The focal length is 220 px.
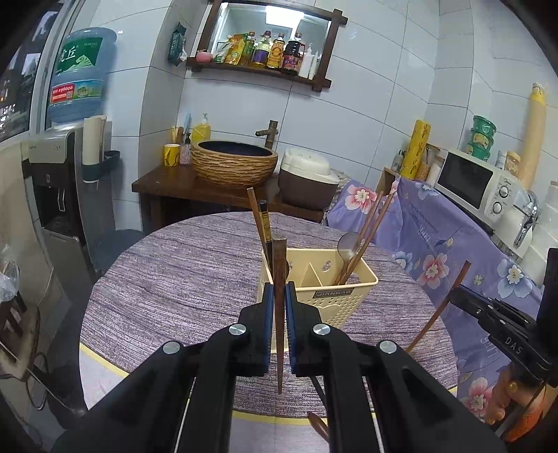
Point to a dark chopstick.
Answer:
[320,392]

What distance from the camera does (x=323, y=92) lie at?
971 millimetres

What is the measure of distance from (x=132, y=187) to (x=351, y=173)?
1182 mm

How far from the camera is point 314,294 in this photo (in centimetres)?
22.5

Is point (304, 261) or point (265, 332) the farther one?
point (304, 261)

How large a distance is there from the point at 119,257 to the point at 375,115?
1365mm

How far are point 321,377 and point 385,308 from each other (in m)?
0.239

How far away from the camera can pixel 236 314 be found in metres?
0.338

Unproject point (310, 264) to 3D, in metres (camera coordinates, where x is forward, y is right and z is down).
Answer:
(0.288, 0.042, 0.042)

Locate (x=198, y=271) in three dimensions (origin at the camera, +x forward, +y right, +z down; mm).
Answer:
(406, -163, 77)

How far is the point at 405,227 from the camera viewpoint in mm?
941

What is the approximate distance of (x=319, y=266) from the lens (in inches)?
11.70

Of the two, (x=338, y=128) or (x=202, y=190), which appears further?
(x=338, y=128)

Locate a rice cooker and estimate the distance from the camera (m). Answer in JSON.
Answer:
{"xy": [307, 181], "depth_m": 0.730}

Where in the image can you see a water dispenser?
(52, 174)

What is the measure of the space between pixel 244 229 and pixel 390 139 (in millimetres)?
1121

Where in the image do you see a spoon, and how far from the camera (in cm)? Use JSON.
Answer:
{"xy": [347, 244], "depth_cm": 28.3}

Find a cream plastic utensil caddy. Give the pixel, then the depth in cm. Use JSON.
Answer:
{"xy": [340, 301], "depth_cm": 24.9}

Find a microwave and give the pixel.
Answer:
[478,185]

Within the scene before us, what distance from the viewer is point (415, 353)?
0.315 m

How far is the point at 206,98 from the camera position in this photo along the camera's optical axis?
94.2cm

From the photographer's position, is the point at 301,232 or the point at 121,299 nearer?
the point at 121,299

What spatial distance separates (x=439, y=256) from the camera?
68.1 centimetres
